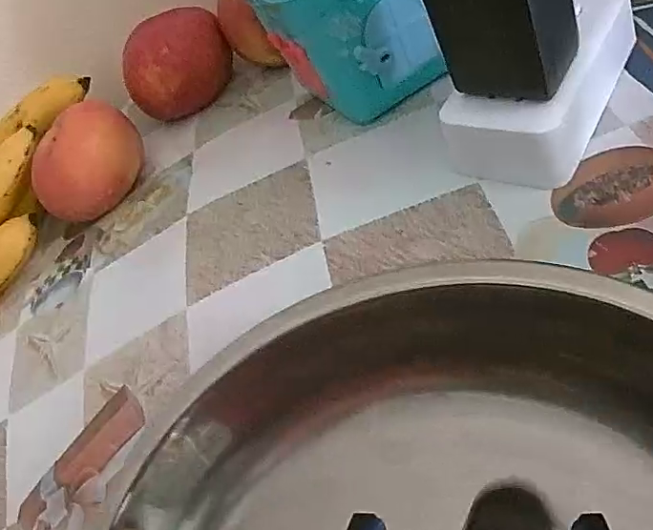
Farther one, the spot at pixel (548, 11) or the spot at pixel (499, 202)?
spot at pixel (499, 202)

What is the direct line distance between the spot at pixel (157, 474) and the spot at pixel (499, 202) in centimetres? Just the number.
15.3

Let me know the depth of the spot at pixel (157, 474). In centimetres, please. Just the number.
16.6

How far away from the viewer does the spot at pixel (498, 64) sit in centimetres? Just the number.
18.7

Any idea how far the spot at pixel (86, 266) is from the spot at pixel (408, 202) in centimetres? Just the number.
19.2

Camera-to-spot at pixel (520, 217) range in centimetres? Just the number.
20.4

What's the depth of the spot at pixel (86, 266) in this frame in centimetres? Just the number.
31.8

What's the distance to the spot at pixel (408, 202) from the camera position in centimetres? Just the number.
23.2

